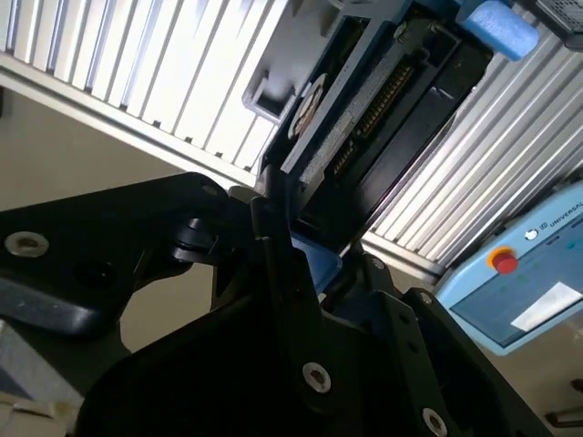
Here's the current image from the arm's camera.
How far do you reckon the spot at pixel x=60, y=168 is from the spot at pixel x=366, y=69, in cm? Straight line: 145.6 cm.
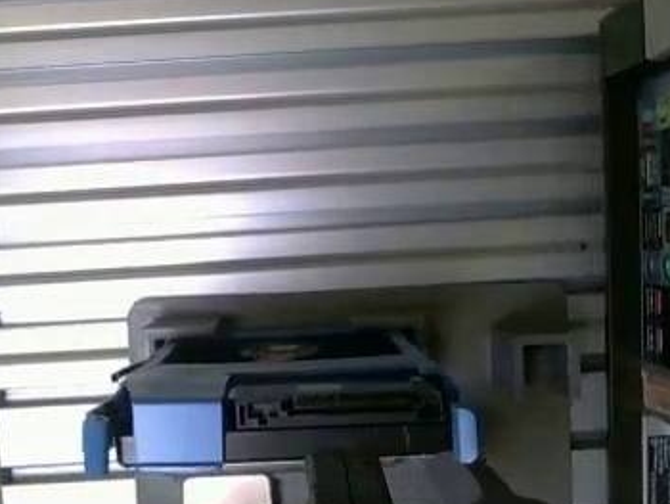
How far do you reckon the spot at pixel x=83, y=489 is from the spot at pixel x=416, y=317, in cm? Straight line: 18.9 cm.
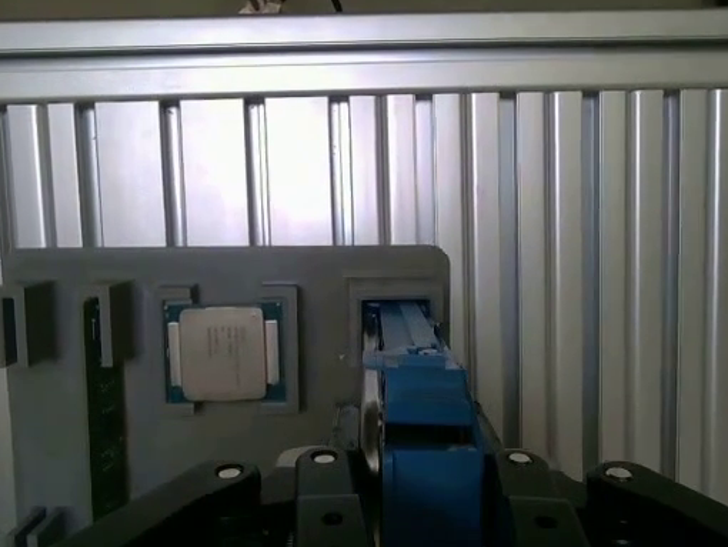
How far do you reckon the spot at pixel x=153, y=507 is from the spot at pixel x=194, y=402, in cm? Straight line: 17.1 cm.
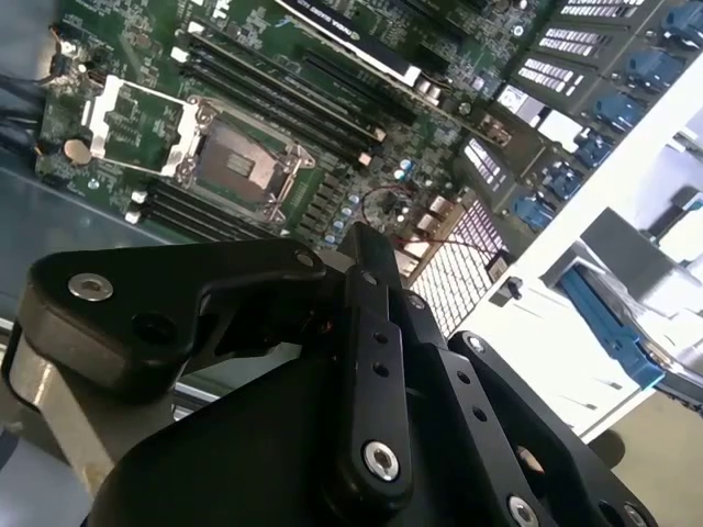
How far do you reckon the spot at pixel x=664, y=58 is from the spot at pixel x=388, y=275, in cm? Straight line: 17.3 cm.
